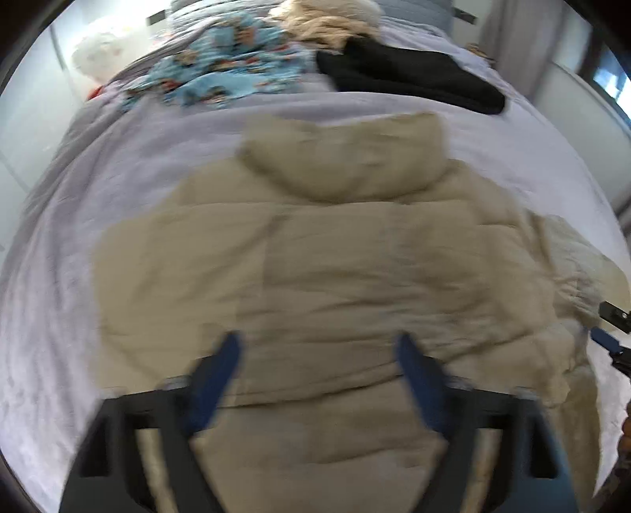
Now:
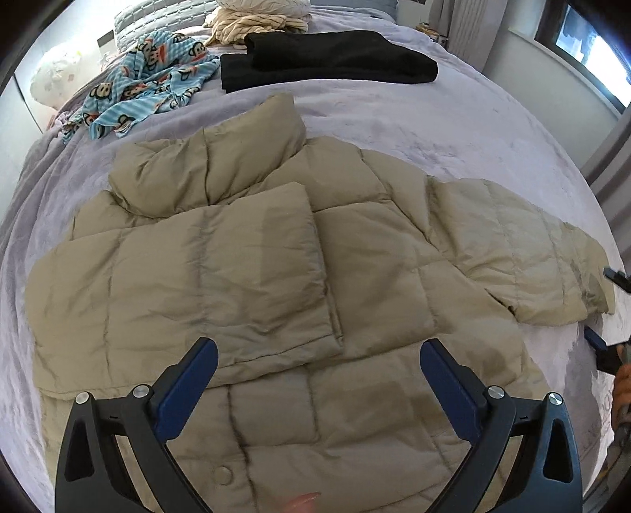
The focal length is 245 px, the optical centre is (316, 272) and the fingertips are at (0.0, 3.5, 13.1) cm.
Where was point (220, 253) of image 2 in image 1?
[415, 249]
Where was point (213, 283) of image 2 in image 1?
[410, 275]
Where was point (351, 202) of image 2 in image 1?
[494, 223]
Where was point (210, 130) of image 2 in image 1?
[371, 128]
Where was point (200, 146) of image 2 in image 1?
[370, 142]
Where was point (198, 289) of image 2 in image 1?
[398, 280]
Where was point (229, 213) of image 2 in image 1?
[416, 213]
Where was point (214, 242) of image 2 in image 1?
[409, 238]
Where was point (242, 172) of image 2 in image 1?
[413, 178]
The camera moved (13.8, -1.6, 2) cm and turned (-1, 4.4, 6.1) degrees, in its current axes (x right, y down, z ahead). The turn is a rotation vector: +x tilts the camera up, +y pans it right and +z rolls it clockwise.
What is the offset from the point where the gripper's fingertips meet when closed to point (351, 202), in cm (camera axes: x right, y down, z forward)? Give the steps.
Match in image 1: (494, 223)
Lens distortion: too large to triangulate
Estimated depth ≈ 20.0 cm
Right of the camera ≈ 2.9 cm
Down from the camera ≈ -5.9 cm
Offset = (right, down, depth) − fingertips = (2.9, -5.9, 20.0) − (0.0, 3.5, 13.1) = (2.9, -9.4, 6.9) cm
If I closed now, would that point be between the fingertips? no
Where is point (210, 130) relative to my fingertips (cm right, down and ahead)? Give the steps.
Match in image 1: (371, 128)
Lens distortion: too large to triangulate
Estimated depth ≈ 20.9 cm
Right of the camera ≈ -11.2 cm
Down from the camera ≈ -14.9 cm
Offset = (right, down, depth) − fingertips = (-11.2, -14.9, 20.9) − (0.0, 3.5, 13.1) = (-11.2, -18.4, 7.8) cm
If I closed now, would that point be between the fingertips? no
